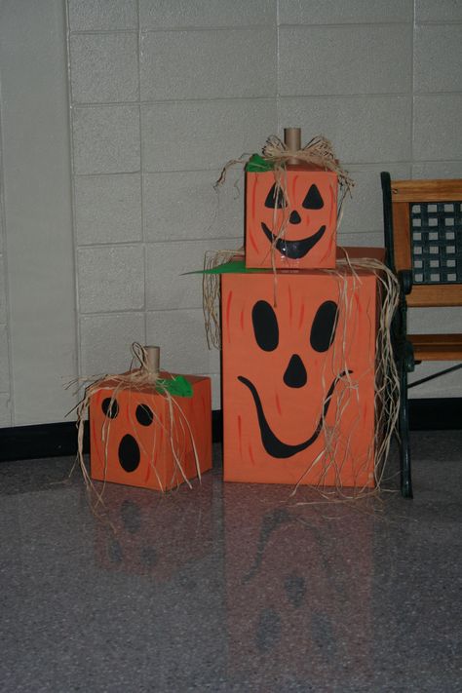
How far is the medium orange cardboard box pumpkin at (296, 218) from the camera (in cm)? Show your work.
Endpoints: (291, 168), (291, 269)
Real size ≈ 27.9 cm
Size in pixels = 269 - 168 = 101 px
Focal length ≈ 950 px
Distance = focal length * real size / size in pixels = 950 * 27.9 / 101 = 262.4 cm
